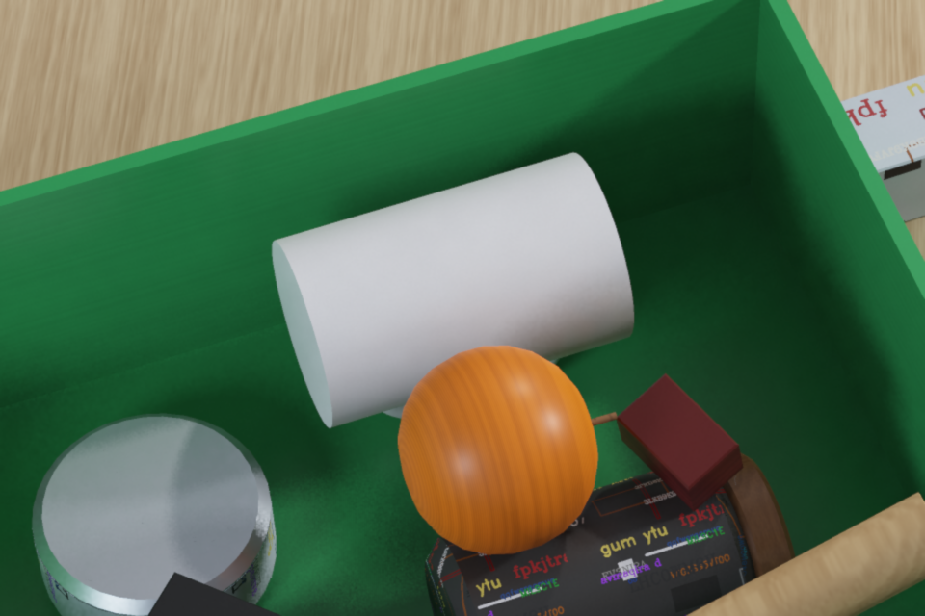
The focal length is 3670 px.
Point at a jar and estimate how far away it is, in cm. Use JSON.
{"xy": [624, 555], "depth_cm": 124.3}
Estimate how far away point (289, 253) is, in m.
1.276
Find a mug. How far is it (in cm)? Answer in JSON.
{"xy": [452, 284], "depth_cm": 127.0}
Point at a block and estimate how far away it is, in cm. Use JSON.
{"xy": [679, 442], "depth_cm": 123.6}
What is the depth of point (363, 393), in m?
1.275
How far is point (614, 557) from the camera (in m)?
1.242
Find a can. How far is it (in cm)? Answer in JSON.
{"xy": [152, 516], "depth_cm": 129.6}
